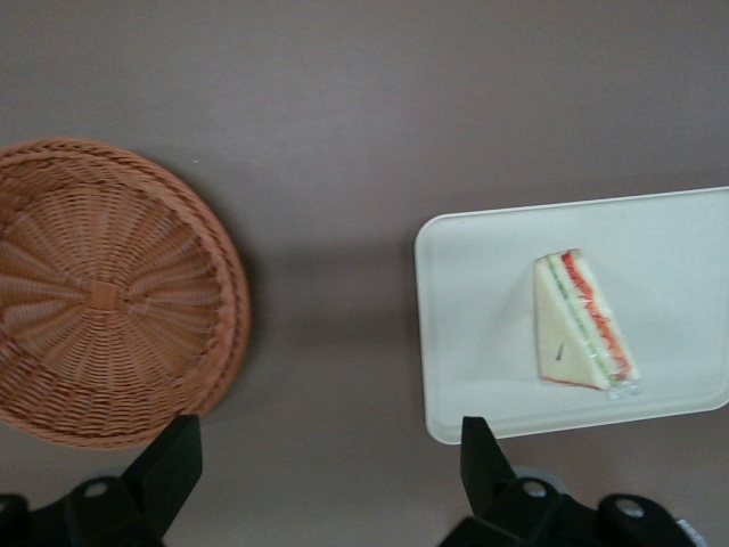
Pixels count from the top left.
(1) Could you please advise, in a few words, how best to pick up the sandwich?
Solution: Gently, without squashing it.
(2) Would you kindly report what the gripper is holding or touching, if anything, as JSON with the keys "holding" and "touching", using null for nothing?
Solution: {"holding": null, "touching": null}
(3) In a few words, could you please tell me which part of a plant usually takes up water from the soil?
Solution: The roots.
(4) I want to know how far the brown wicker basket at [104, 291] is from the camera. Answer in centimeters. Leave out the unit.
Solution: 43.5
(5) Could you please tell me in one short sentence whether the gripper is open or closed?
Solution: The gripper is open.
